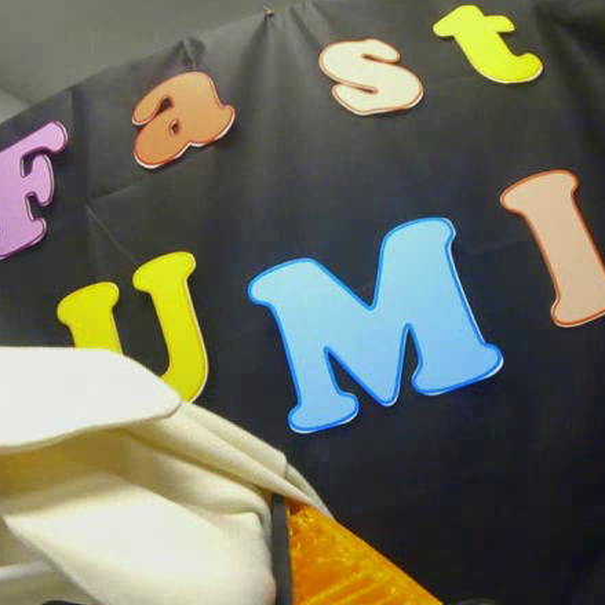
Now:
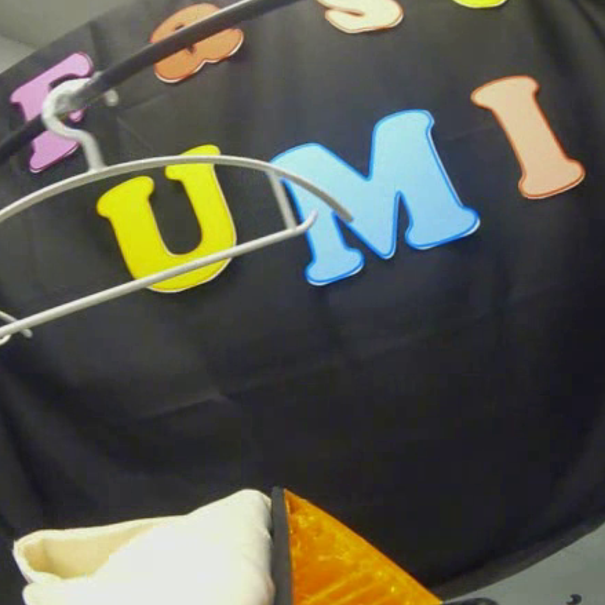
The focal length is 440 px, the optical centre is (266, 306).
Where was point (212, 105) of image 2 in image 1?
[194, 200]
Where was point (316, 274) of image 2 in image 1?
[300, 421]
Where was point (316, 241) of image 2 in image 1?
[303, 381]
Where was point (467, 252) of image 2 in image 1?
[484, 397]
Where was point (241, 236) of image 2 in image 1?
[214, 368]
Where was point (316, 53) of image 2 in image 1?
[318, 139]
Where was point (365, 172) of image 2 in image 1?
[369, 298]
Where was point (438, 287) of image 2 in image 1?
[447, 438]
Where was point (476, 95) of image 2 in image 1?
[506, 197]
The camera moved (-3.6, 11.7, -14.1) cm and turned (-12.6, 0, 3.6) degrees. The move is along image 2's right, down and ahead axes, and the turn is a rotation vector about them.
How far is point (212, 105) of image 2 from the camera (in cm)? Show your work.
Match in image 1: (194, 200)
Lens distortion: too large to triangulate
Estimated depth ~ 83.9 cm
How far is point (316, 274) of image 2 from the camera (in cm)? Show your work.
Match in image 1: (300, 421)
Lens distortion: too large to triangulate
Estimated depth ~ 84.7 cm
